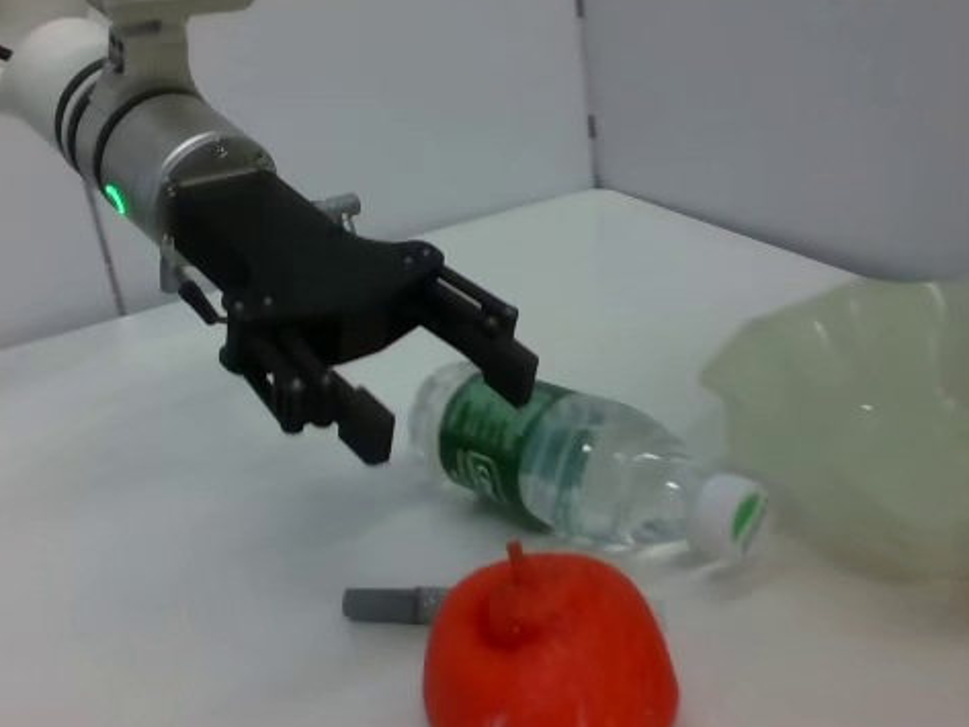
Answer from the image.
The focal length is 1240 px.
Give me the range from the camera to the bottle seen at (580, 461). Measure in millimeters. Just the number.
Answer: 509
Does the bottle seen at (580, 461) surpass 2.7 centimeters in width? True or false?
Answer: True
